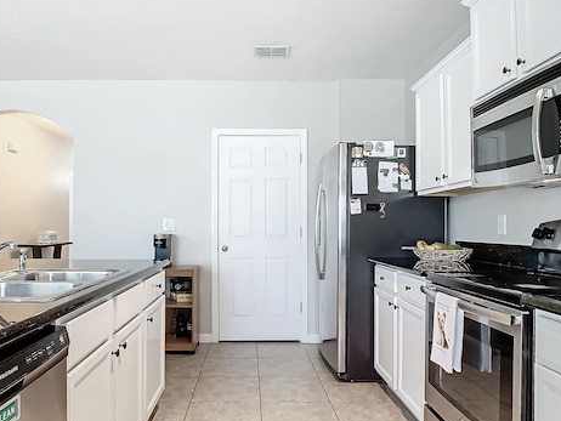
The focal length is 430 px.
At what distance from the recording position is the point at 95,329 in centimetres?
148

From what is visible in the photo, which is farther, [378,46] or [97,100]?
[97,100]

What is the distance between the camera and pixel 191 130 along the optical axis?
169 inches

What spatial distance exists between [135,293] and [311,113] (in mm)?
2892

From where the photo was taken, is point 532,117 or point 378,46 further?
point 378,46

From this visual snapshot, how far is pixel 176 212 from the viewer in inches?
167

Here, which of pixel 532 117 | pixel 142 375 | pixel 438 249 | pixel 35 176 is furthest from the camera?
pixel 35 176

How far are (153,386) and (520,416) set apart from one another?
5.87ft

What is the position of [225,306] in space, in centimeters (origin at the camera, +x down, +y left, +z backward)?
(95, 55, -422)

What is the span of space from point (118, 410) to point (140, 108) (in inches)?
127

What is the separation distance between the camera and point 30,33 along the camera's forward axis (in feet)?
10.5

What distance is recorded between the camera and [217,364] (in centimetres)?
351

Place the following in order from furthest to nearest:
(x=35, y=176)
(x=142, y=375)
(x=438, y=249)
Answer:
1. (x=35, y=176)
2. (x=438, y=249)
3. (x=142, y=375)

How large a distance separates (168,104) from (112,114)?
563 mm

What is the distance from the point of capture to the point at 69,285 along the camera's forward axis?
5.84ft

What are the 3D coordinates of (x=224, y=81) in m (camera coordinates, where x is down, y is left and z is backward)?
(-1.26, 0.56, -4.33)

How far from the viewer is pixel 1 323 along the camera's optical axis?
3.20 ft

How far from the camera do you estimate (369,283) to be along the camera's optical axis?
3.16m

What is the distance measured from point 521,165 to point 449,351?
0.84 metres

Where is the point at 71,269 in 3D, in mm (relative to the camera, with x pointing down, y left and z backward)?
(309, 1088, -2176)

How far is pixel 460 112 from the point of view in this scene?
2.56 metres

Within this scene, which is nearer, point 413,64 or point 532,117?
point 532,117

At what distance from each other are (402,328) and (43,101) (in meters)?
3.90
